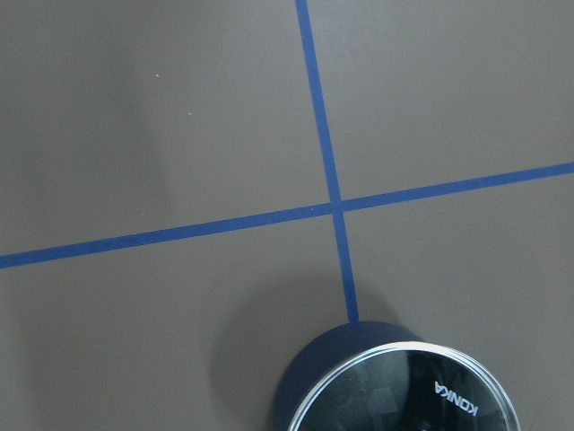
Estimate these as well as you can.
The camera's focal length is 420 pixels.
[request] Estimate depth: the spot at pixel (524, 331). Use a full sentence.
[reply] The image puts the spot at pixel (524, 331) at a depth of 393 millimetres.
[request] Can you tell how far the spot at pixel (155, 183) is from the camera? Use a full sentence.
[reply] The spot at pixel (155, 183) has a depth from the camera of 346 millimetres.
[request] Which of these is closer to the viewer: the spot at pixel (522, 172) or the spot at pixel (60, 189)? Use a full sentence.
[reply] Between the spot at pixel (522, 172) and the spot at pixel (60, 189), the one that comes first in depth is the spot at pixel (60, 189).
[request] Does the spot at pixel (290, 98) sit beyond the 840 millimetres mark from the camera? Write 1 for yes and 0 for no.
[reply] 0
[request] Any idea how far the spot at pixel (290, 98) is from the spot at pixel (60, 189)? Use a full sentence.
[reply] The straight-line distance between the spot at pixel (290, 98) and the spot at pixel (60, 189) is 204 millimetres.
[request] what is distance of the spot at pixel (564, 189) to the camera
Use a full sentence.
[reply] The camera depth at the spot at pixel (564, 189) is 399 millimetres.
